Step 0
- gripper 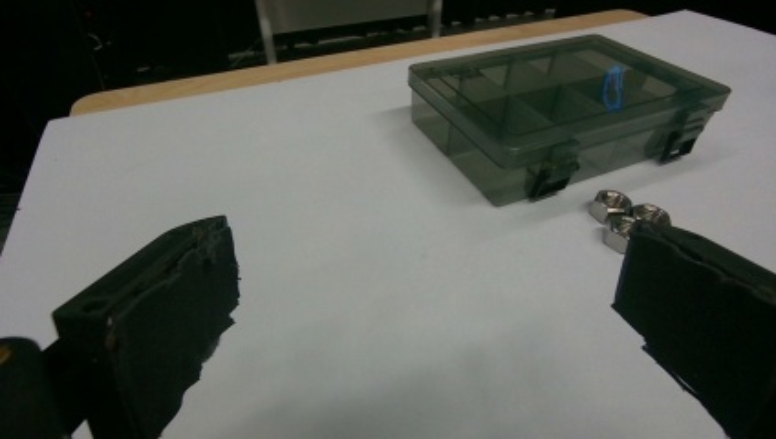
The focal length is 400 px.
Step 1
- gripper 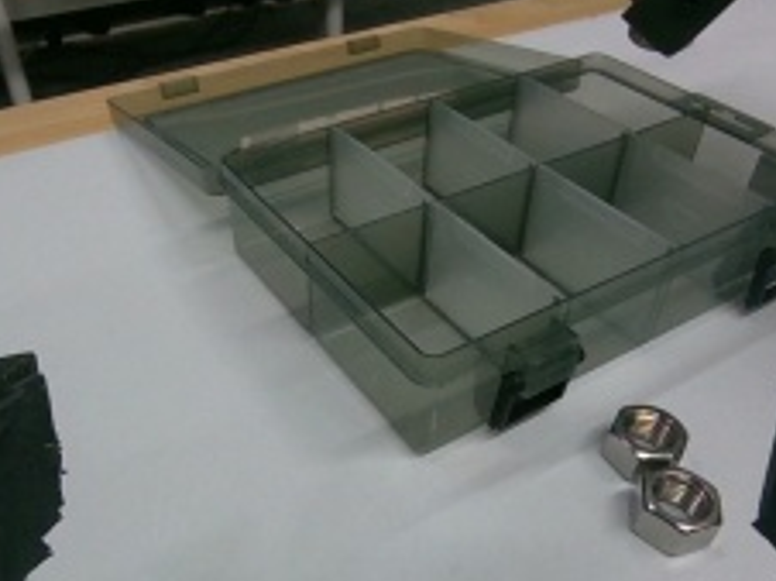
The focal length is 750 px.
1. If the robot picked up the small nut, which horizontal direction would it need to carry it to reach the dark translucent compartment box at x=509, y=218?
left
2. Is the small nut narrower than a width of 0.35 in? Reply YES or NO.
NO.
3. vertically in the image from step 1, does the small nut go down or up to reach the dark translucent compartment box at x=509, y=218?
up
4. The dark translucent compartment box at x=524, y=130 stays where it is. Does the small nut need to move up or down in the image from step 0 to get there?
up
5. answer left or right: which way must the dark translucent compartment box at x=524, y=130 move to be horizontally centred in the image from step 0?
left
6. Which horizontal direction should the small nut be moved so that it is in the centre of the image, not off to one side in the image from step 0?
left
